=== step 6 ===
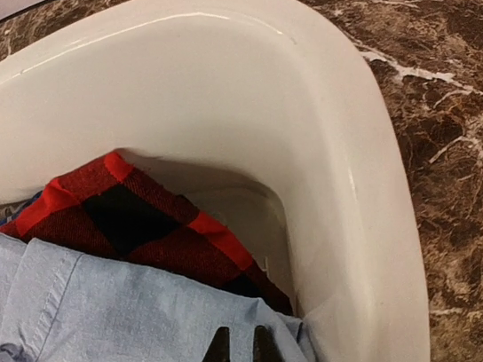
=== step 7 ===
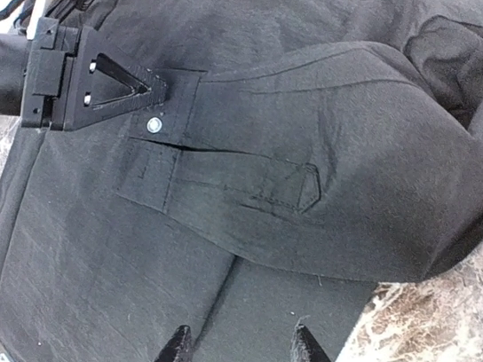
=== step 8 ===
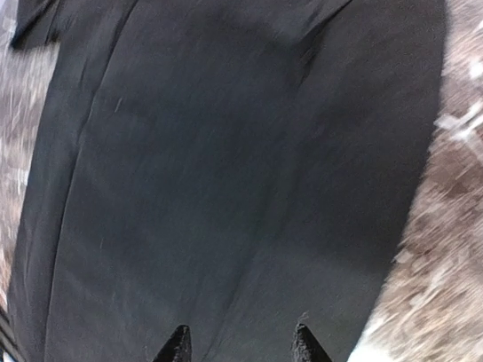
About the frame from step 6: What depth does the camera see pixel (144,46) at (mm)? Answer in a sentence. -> It's about 105 millimeters away.
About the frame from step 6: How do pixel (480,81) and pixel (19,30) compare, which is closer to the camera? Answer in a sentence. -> The nearer one is pixel (480,81).
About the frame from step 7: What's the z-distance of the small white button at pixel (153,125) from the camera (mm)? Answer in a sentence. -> That's 236 millimeters.
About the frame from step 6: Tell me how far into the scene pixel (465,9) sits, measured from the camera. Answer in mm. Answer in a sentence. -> The camera is 222 millimeters from pixel (465,9).
